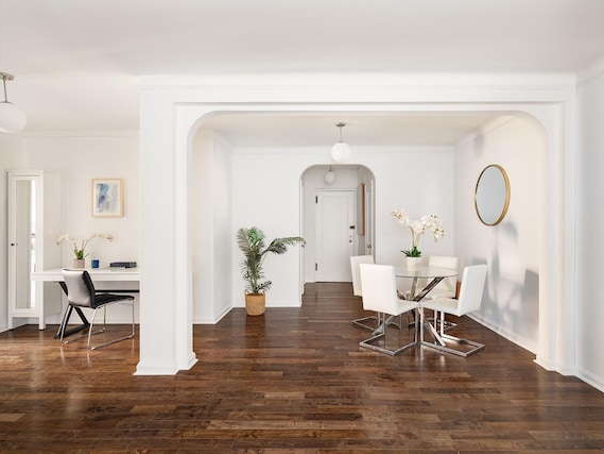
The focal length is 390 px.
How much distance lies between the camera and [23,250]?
188 inches

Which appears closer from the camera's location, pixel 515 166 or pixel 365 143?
pixel 515 166

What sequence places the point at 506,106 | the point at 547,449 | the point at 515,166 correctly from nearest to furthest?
the point at 547,449, the point at 506,106, the point at 515,166

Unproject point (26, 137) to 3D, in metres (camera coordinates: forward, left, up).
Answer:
(5.08, 3.56, 1.15)

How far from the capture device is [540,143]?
11.2ft

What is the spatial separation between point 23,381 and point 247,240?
3148 millimetres

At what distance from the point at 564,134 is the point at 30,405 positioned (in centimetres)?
461

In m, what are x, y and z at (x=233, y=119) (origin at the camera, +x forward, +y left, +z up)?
(4.46, 0.79, 1.22)

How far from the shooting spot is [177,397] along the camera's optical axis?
2.85 m

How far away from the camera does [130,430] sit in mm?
2406

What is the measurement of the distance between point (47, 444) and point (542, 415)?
10.0 feet

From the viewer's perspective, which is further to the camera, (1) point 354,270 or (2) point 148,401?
(1) point 354,270

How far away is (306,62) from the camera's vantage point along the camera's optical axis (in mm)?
2980

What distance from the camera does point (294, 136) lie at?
5.30 metres

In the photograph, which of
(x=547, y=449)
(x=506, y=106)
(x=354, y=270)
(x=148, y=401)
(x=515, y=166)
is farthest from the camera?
(x=354, y=270)

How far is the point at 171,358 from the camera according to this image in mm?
3301

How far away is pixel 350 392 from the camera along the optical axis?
2.89 metres

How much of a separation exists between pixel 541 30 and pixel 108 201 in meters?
4.87

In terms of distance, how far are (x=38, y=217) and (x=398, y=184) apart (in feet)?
16.0

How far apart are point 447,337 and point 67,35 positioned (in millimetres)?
4251

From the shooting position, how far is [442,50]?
2.77m

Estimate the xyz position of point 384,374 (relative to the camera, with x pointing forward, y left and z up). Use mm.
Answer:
(3230, -688, -1224)

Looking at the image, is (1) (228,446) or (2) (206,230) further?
(2) (206,230)
